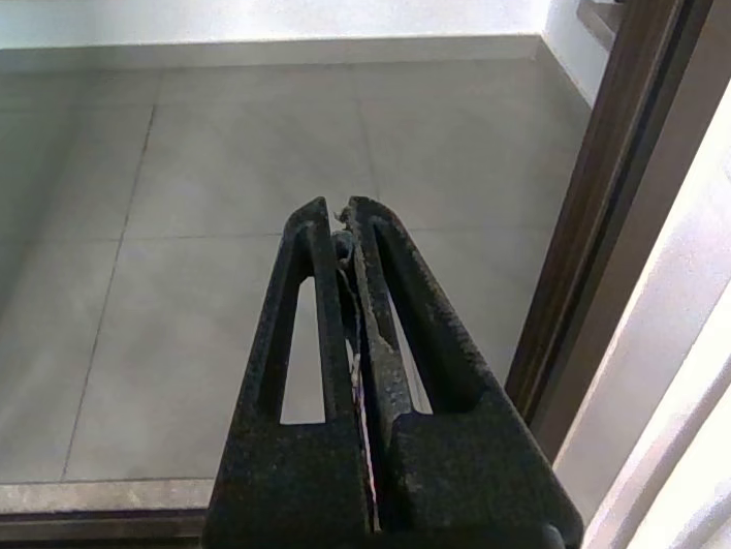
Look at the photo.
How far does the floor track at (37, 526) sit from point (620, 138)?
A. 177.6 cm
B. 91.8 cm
B
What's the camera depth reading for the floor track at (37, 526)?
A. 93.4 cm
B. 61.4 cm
A
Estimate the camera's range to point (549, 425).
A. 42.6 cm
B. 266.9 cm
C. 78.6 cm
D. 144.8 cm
C
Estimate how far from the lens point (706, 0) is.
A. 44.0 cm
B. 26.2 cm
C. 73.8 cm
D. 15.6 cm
A
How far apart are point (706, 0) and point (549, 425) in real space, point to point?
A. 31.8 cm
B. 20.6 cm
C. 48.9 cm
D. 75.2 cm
C
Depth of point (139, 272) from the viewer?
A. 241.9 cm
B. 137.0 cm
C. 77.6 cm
B
